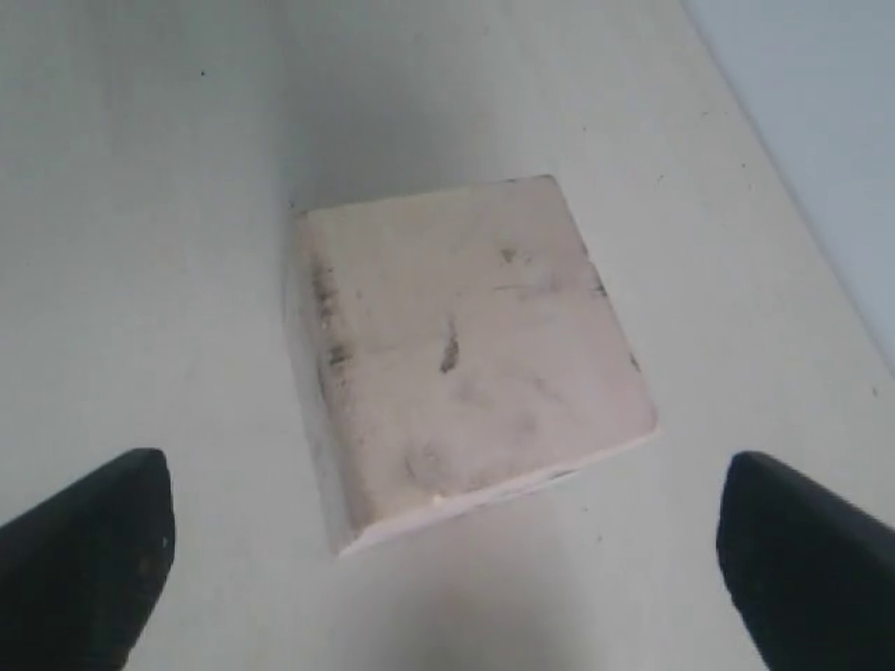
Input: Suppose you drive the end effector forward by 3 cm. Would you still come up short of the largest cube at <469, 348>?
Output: Yep.
